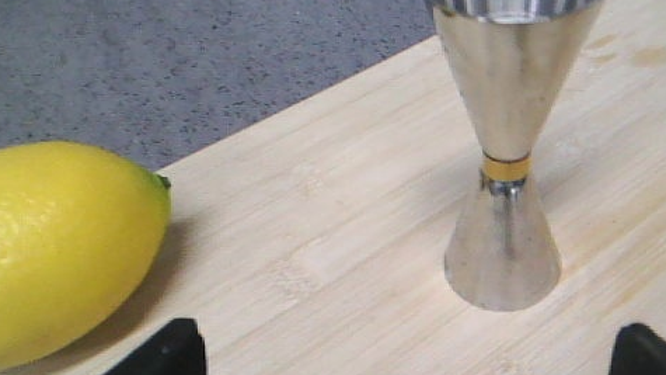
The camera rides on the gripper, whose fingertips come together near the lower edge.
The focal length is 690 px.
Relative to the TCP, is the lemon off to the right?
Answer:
no
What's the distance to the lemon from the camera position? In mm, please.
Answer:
202
